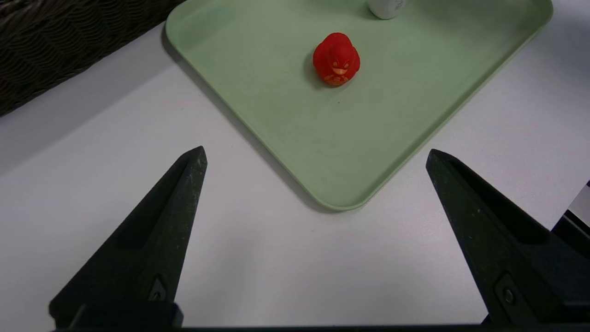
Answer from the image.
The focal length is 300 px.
### Tell me how wide the tiny red duck near (337, 60) is. A rough figure will do. Spell it out.
Four centimetres

